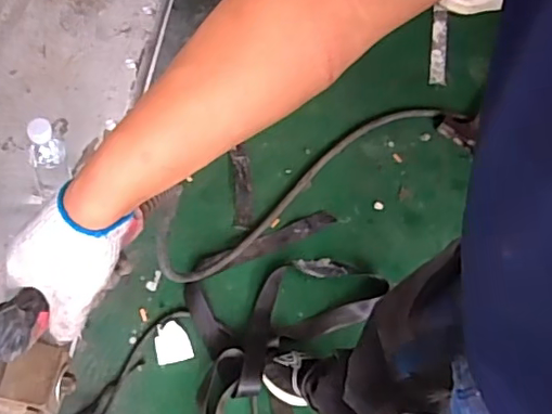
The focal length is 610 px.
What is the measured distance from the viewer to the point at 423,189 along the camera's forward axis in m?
1.681

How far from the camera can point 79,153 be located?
98.9cm

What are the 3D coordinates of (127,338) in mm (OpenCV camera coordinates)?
(-344, 302, 1375)

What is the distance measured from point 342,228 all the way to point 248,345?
399 mm

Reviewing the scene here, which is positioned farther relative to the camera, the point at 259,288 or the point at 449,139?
the point at 449,139

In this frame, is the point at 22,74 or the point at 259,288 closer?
the point at 22,74

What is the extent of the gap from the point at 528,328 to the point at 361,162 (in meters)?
1.330

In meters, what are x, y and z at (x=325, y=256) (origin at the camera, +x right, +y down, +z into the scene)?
(0.117, 0.121, 1.537)

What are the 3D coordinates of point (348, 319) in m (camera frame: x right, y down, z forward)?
(0.163, 0.260, 1.458)

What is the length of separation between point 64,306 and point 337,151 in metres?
1.282

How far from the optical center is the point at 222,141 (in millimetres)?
438

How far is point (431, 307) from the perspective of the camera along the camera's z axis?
75.5 centimetres

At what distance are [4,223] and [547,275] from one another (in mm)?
806

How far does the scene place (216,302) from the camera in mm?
1438

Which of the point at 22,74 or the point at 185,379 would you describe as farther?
the point at 185,379

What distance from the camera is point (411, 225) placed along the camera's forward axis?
160.4 cm

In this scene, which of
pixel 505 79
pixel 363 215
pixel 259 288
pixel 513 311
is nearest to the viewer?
pixel 505 79

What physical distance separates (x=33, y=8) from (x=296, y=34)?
0.915m

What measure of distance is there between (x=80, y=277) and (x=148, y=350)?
95.2 centimetres

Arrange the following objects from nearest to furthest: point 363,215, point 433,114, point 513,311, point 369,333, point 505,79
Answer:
point 505,79 → point 513,311 → point 369,333 → point 363,215 → point 433,114

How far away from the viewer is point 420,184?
5.534 feet

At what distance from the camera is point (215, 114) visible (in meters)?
0.421

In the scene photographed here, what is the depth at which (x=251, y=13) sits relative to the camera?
401 mm
